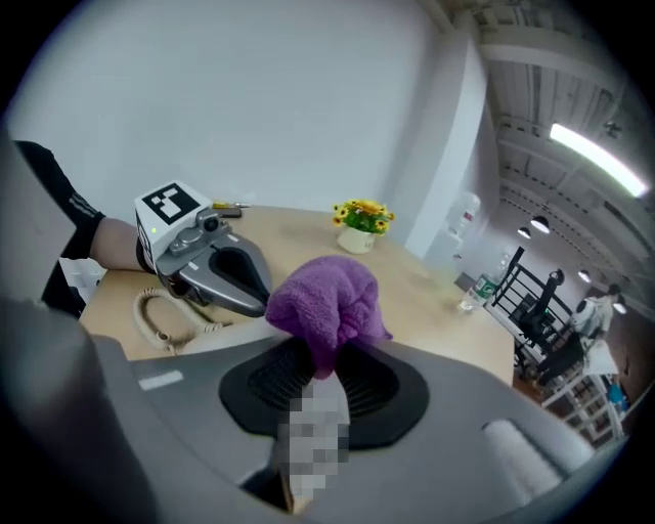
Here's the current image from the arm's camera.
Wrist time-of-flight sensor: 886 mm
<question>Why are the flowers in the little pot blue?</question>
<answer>The flowers in the pot are actually yellow, not blue.</answer>
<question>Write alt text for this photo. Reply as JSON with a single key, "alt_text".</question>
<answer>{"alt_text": "Wide-angle view from a gripper holding a bunched cloth over a wooden table in a large room"}</answer>
<question>Given the surface at (423, 293) and the surface at (287, 302), return the one closer to the camera.</question>
<answer>The surface at (287, 302)</answer>
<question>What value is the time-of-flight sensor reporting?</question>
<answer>886 mm</answer>
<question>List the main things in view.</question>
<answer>Purple cloth, potted flowers, table, plastic bottle, coiled cable, another gripper with a black-and-white marker, ceiling lights</answer>
<question>In this photo, does the surface at (210, 300) lie less than 20cm from the point the shot was taken from?</question>
<answer>Yes</answer>
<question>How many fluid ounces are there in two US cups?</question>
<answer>Two US cups hold 16 US fluid ounces.</answer>
<question>I'd like to know which is nearer the camera: the surface at (232, 181) or the surface at (407, 359).</question>
<answer>The surface at (407, 359)</answer>
<question>Distance of the point at (328, 302) from the lens?</question>
<answer>Roughly 8.5cm</answer>
